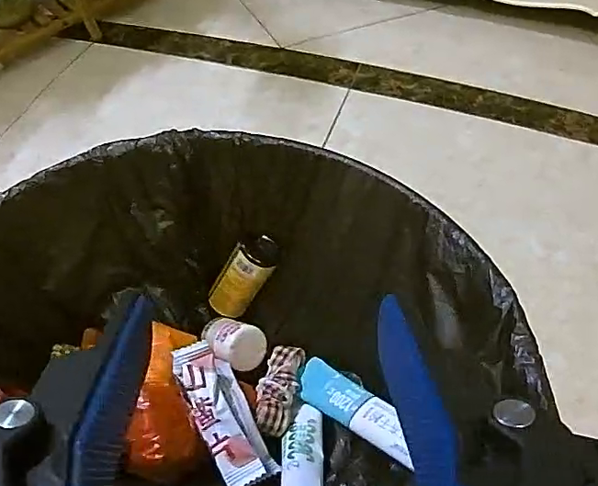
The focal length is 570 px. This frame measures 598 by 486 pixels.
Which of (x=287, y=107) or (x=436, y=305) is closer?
(x=436, y=305)

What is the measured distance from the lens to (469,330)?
0.721 ft

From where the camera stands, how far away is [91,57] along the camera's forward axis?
1.264 meters

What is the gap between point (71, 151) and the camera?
107.2 cm

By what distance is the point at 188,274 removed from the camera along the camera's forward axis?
0.321 m

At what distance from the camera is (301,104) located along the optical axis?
3.756ft

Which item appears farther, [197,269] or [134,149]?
[197,269]

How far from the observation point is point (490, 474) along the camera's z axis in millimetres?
71

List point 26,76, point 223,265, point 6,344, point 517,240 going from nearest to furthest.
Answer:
1. point 6,344
2. point 223,265
3. point 517,240
4. point 26,76

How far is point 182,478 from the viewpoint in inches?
9.34

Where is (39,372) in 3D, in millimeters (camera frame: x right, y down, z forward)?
(-138, 74, 278)

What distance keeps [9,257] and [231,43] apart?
1130mm

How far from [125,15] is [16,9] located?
303 mm

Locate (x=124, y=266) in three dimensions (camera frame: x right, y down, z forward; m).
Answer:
(-0.098, 0.015, 0.311)

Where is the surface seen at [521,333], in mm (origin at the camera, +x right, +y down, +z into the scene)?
(82, 35, 198)

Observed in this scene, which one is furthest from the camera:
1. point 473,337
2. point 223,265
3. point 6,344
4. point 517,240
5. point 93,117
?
point 93,117

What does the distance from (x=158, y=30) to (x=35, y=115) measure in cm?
39.3

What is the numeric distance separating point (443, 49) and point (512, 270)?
2.053ft

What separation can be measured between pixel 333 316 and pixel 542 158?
0.908m

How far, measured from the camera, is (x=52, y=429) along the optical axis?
75 millimetres

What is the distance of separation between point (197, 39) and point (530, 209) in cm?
86.5

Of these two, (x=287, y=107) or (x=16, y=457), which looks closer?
(x=16, y=457)

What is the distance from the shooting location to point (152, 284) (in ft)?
1.056
